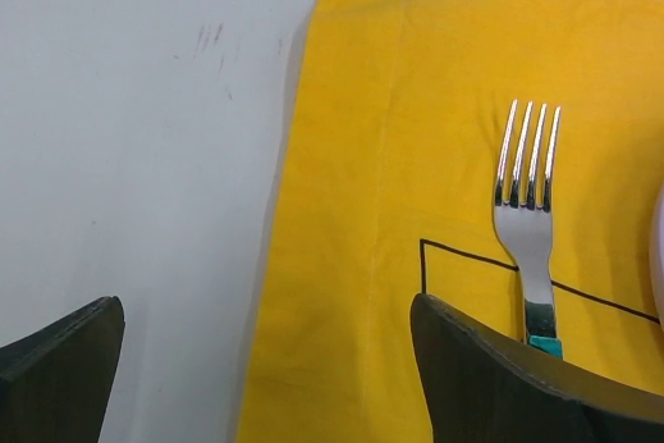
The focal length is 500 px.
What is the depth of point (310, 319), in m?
0.189
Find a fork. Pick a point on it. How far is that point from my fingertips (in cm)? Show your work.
Where the fingertips would meet: pixel (264, 309), depth ≈ 14.9 cm
Fork: pixel (523, 219), depth ≈ 20.6 cm
Ahead = object depth - fingertip depth = 20.6 - 14.9 = 5.7 cm
Right of the fingertips ≈ 10.8 cm
Down from the fingertips ≈ -3.0 cm
Distance = √(ahead² + right² + down²) = √(5.7² + 10.8² + (-3.0)²) = 12.6 cm
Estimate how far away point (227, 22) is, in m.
0.258
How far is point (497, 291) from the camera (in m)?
0.194
